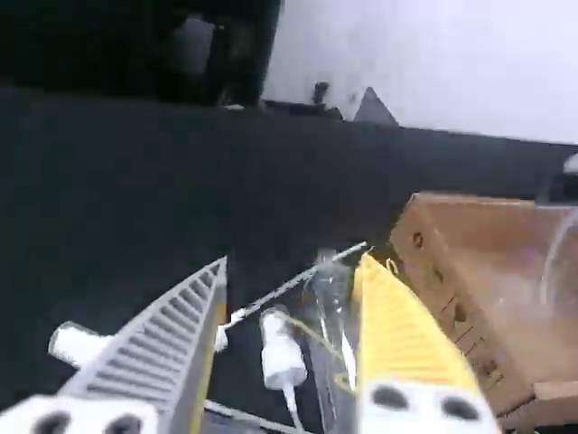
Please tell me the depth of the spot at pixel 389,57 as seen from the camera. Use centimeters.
~138.3 cm

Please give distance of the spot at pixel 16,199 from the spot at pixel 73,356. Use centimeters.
~15.3 cm

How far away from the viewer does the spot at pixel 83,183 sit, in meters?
~0.341 m

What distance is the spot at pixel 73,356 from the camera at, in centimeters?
~22.5 cm

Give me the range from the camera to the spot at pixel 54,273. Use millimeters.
~266 mm

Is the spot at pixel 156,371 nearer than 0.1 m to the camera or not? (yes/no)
Yes

